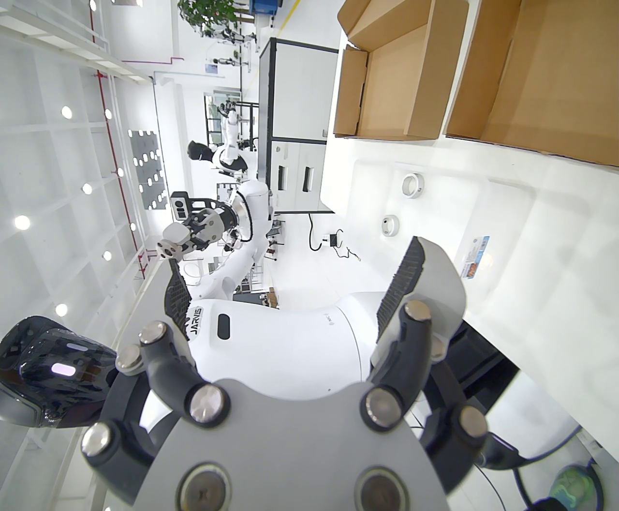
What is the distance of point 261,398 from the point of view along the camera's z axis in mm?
61

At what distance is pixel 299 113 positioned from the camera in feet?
3.337

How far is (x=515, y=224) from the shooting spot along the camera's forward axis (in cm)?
28.7

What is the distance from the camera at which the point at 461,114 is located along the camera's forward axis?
294mm

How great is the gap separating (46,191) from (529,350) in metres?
5.180

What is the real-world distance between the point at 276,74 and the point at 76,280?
4895mm

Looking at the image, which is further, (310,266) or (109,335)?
(109,335)

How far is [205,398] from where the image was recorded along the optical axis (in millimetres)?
58

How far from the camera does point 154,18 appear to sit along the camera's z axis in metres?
4.130

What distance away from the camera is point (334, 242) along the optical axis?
2.237 meters

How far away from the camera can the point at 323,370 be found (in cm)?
44.7

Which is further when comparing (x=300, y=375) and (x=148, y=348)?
(x=300, y=375)

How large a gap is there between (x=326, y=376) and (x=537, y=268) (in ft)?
1.239

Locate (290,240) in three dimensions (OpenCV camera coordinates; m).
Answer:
(-0.104, -0.116, 3.779)

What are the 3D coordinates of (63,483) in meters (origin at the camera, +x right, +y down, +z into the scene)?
(-2.917, 2.978, 2.523)

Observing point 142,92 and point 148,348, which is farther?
point 142,92

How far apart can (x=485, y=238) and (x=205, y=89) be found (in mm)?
6093

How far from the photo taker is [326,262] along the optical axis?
257.0cm

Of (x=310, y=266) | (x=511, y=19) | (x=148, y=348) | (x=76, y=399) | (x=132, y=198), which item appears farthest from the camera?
(x=132, y=198)

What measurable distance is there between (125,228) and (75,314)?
2.309 metres

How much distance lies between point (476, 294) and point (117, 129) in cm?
662.5

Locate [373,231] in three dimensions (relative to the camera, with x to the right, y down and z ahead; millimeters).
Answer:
(201, -42, 608)

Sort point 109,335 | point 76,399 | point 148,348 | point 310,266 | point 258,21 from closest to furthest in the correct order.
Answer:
point 148,348 → point 76,399 → point 310,266 → point 258,21 → point 109,335
